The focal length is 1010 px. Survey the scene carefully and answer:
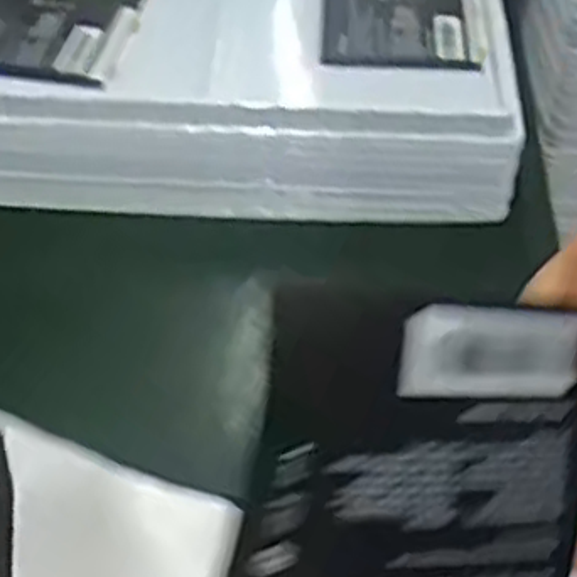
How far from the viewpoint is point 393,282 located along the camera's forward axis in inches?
23.19

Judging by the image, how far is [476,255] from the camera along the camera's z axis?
585mm

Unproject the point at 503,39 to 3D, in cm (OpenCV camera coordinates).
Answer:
(12.6, -14.5, 59.1)

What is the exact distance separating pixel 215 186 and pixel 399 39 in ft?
0.445

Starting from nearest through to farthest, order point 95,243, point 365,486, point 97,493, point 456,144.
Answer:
1. point 365,486
2. point 97,493
3. point 456,144
4. point 95,243

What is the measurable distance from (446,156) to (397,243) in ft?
0.220

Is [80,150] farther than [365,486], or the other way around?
[80,150]

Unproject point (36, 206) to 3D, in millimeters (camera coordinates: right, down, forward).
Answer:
(-141, -45, 570)

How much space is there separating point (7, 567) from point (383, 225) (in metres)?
0.371

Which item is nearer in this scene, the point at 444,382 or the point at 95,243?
the point at 444,382

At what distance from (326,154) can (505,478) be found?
36.5cm

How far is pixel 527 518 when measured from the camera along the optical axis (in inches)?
7.75

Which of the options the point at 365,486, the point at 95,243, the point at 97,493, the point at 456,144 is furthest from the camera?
the point at 95,243

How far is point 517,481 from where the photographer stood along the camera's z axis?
7.65 inches

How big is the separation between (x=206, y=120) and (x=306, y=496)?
386 millimetres

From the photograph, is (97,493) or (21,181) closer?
(97,493)

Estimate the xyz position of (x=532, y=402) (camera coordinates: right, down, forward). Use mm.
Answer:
(48, 22, 196)

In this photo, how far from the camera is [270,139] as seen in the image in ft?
1.763

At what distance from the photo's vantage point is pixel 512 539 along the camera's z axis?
196 millimetres

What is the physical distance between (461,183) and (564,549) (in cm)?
36.1

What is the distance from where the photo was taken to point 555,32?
2.229 ft

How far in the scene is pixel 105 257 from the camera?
1.913 ft

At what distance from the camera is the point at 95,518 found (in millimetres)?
273
